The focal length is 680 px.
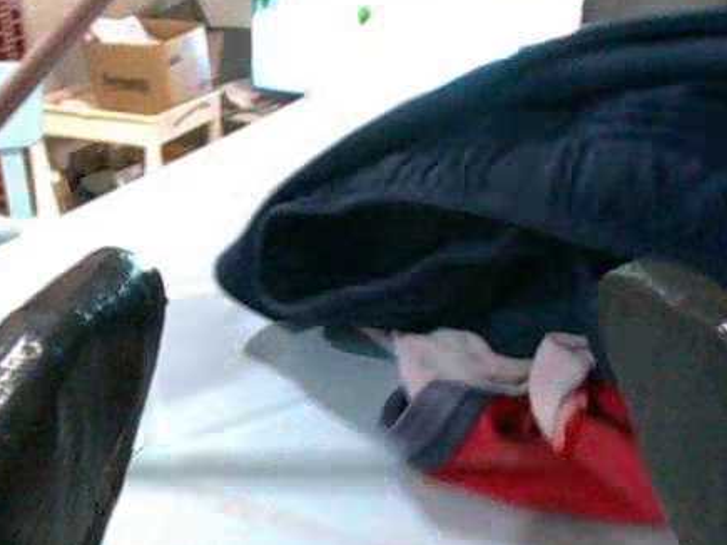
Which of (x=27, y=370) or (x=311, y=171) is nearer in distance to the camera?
(x=27, y=370)

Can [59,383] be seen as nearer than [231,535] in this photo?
Yes

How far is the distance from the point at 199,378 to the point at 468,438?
96 millimetres

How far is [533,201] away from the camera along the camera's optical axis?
0.20 meters

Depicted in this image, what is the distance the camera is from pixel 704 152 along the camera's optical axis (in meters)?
0.19

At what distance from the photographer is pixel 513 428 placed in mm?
211

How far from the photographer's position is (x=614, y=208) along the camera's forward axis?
0.634ft

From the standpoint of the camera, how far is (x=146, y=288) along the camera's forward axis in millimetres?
90

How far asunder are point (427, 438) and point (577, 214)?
8.2 cm

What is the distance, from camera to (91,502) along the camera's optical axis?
0.240 feet

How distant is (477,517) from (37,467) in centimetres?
15.2

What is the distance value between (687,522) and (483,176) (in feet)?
0.48

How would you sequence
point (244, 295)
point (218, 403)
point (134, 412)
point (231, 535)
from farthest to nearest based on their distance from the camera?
point (244, 295)
point (218, 403)
point (231, 535)
point (134, 412)

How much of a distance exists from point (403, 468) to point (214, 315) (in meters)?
0.11

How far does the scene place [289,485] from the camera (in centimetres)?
19.8

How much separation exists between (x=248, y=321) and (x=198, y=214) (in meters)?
0.13

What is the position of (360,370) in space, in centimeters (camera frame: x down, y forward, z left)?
(3.5, 24.6, 0.1)

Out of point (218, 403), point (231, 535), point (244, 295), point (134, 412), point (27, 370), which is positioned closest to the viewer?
point (27, 370)

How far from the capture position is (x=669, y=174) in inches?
7.57

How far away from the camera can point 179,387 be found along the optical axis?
9.32 inches

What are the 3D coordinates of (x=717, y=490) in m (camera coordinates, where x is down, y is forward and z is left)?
(0.024, 0.077, -0.039)

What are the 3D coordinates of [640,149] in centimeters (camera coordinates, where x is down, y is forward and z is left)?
(-3.5, 19.6, -7.9)

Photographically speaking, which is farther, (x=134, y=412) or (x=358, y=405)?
(x=358, y=405)
